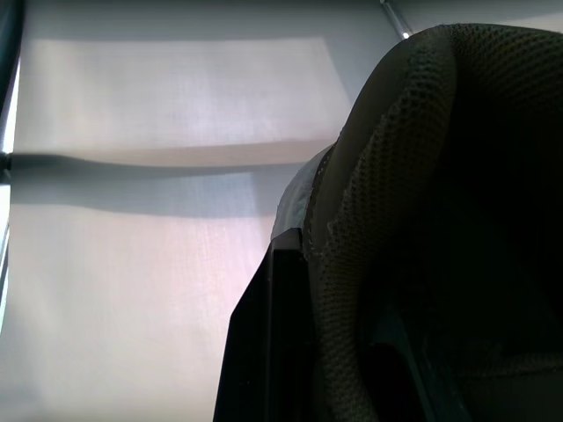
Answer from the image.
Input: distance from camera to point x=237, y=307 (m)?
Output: Point x=237, y=307 sits about 0.064 m away.
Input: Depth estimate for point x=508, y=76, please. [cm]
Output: The camera is 6.3 cm from point x=508, y=76.
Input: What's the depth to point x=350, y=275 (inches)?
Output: It's roughly 2.4 in from the lens.
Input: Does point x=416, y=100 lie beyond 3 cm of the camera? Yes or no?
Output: Yes.
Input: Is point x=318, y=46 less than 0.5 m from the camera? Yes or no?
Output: No.
